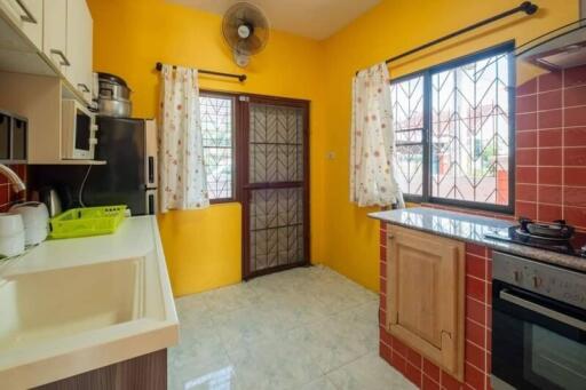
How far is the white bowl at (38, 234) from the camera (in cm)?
144.5
